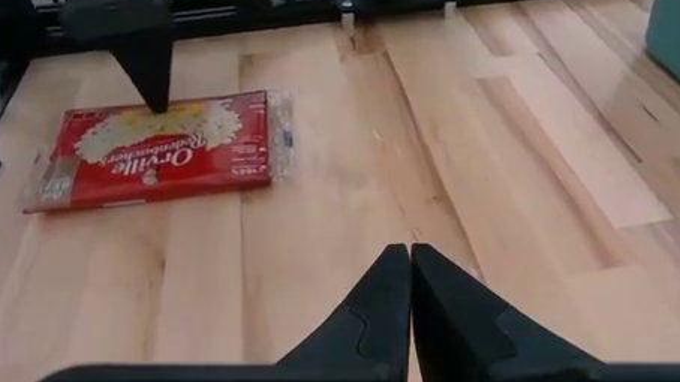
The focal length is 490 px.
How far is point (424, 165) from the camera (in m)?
0.347
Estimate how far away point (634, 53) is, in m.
0.446
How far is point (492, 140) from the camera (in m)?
0.364
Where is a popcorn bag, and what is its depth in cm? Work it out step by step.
Position in the image: (129, 155)
Endpoints: (38, 163), (291, 138)
Size in the image = √((291 − 38)² + (163 − 138)²) = 254 px
True size ≈ 18.0 cm
Depth = focal length × true size ÷ size in the image = 490 × 18.0 ÷ 254 = 34.7 cm
